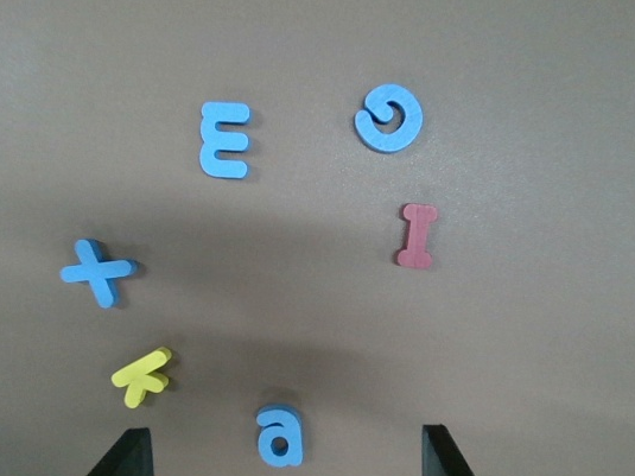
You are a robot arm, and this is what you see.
the small blue letter at pixel (280, 419) separation from fingertips	85 mm
